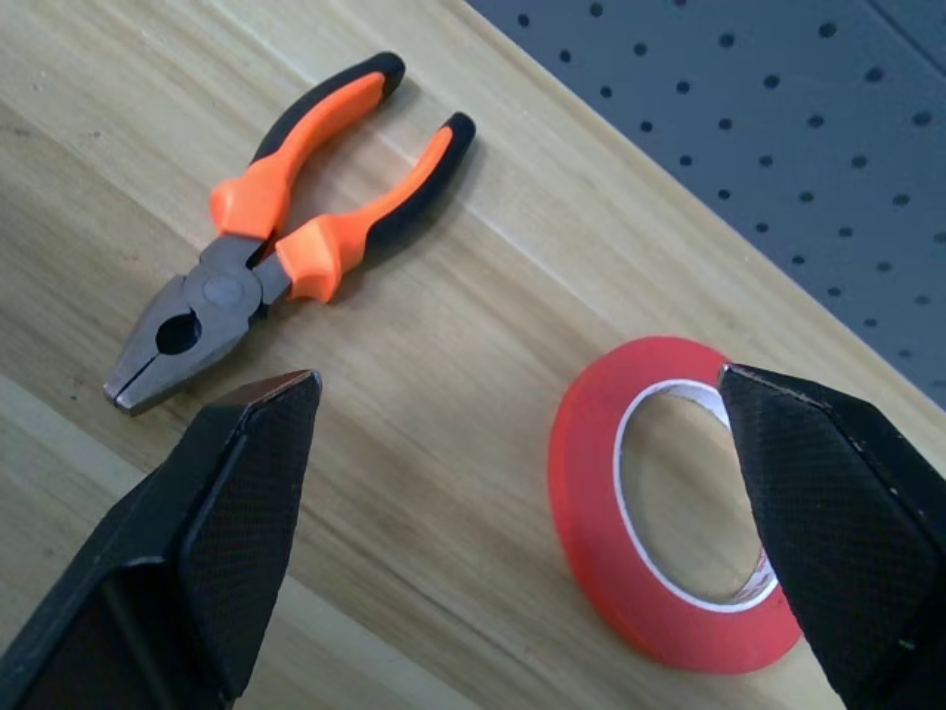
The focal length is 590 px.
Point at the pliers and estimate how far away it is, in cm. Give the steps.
Pixel: (201, 314)
Edges: (218, 187), (328, 298)
Span in the image = sqrt((328 - 218)**2 + (298 - 187)**2) = 156 px
Real span ~ 4.3 cm
Distance from the camera = focal length * real span / span in the image = 590 * 4.3 / 156 = 16.3 cm
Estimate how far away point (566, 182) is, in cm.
25.4
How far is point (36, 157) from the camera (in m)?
0.17
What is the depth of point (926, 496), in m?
0.06
